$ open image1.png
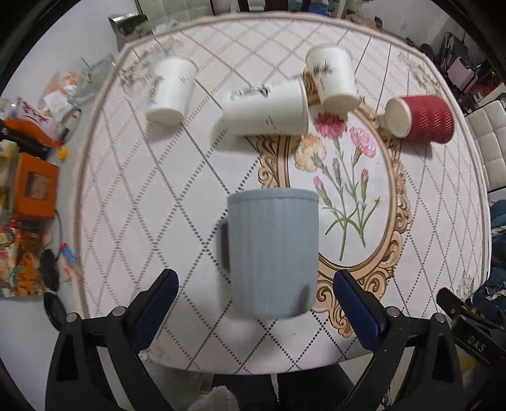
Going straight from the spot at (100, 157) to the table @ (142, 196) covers 5.2 inches.
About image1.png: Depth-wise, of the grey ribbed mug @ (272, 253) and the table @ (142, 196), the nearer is the grey ribbed mug.
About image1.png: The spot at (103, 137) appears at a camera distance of 9.8 inches.
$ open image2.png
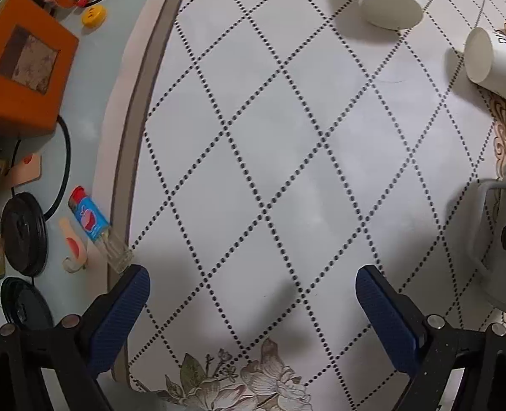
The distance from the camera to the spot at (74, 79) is 7.8 inches.
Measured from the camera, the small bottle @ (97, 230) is 7.1 inches away.
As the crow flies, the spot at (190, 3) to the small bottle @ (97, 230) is 8.6 inches.
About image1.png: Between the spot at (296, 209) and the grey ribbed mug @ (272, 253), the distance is 1.4 inches.
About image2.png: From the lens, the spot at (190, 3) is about 7.1 inches away.
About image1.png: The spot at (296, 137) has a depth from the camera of 9.1 inches.
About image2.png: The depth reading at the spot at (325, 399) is 6.5 inches.
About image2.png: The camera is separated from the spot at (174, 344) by 7.1 inches.
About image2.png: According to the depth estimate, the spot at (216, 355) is 6.9 inches from the camera.
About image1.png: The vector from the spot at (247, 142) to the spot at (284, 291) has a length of 7.1 inches.
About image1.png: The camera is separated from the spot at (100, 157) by 9.6 inches.
